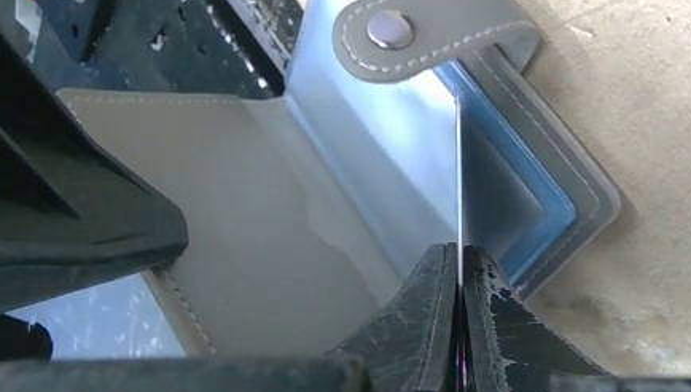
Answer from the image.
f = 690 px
[request] Give the depth of the spot at pixel 605,133 relative to the camera. Use metres. Format: JSON
[reply] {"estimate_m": 0.154}
[request] Work out how much farther the spot at pixel 215,145 lies from the camera than the spot at pixel 225,292 does. Use metres. Format: JSON
[reply] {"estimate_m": 0.027}
[request] Pick the farther one: the spot at pixel 268,271 or the spot at pixel 158,16. Format: JSON
[reply] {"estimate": "spot at pixel 158,16"}
[request] From where this photo was taken, how far away is the spot at pixel 566,354? Use metres. Format: JSON
[reply] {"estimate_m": 0.082}
[request] Please tell me the depth of the spot at pixel 320,235 as seen from the camera. Use metres. Format: JSON
[reply] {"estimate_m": 0.181}
[request] Distance of the spot at pixel 605,133 relative to the spot at pixel 566,354? Use metres. Format: JSON
[reply] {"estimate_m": 0.086}
[request] Now find how far the spot at pixel 225,292 is from the spot at pixel 268,271. Use metres. Format: JSON
[reply] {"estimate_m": 0.012}
[request] How far is it from the spot at pixel 320,235 over to the spot at pixel 158,16? Use metres. Format: JSON
[reply] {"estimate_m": 0.147}
